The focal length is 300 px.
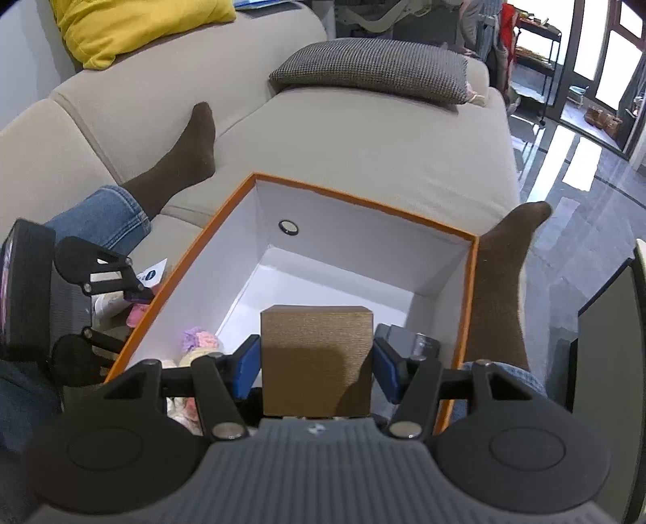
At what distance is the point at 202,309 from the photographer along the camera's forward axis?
0.842ft

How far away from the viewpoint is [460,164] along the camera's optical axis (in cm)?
45.8

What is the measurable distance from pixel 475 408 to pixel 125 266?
0.270m

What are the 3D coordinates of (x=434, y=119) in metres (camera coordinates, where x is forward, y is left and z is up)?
(0.549, -0.253, 0.326)

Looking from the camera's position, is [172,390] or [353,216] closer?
[172,390]

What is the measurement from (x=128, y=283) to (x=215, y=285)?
82mm

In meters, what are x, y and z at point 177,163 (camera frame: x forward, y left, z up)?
(0.456, 0.236, 0.186)

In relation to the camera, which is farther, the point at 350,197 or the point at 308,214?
the point at 308,214

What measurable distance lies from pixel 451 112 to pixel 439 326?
562 mm

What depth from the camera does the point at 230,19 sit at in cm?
52.9

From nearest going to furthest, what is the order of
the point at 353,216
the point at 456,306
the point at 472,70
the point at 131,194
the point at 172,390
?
the point at 172,390
the point at 456,306
the point at 353,216
the point at 131,194
the point at 472,70

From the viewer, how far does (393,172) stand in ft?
1.442

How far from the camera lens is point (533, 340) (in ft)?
2.093

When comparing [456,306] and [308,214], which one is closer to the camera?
[456,306]

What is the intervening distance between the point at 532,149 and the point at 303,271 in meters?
1.660

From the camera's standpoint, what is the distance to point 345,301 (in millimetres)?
311

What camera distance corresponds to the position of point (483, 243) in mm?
337

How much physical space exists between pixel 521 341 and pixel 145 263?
46.1 centimetres

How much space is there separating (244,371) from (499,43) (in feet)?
4.849

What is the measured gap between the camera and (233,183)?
442 millimetres

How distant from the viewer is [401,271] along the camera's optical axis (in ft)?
0.964

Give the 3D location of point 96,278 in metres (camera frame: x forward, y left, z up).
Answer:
(0.205, 0.183, -0.005)

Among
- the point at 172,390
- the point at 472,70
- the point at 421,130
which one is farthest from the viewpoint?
the point at 472,70
